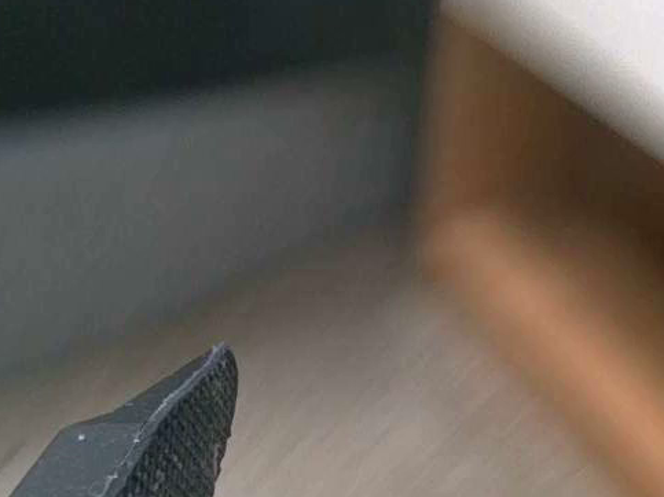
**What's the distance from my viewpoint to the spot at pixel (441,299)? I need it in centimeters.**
Its depth is about 55.4cm.

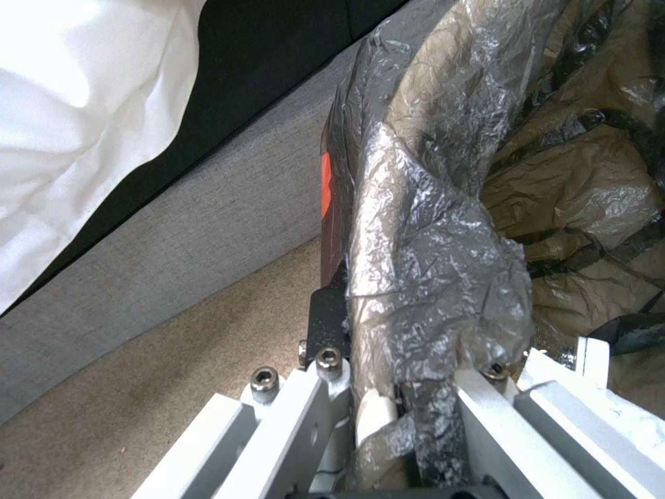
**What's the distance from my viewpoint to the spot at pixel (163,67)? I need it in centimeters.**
Its depth is about 19.6cm.

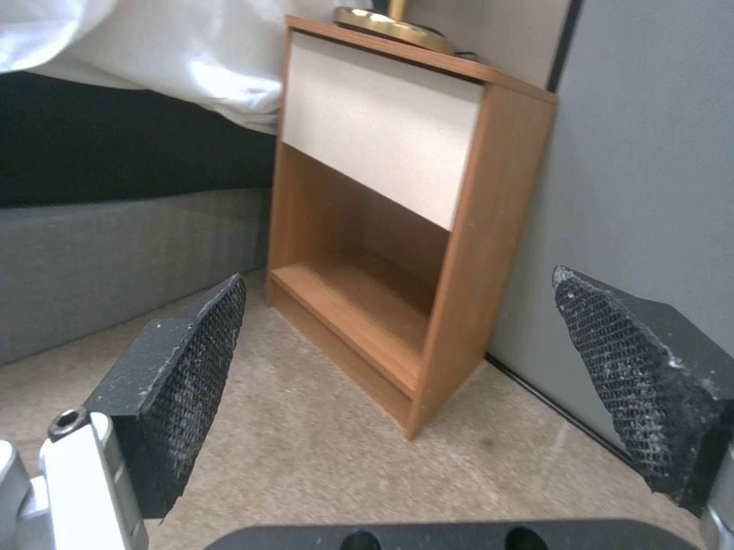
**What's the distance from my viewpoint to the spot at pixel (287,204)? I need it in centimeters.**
Its depth is about 58.8cm.

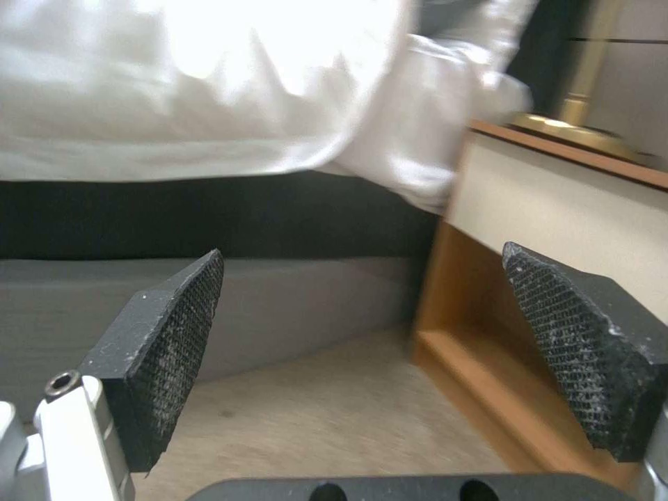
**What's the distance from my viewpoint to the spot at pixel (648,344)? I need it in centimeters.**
Its depth is about 7.2cm.

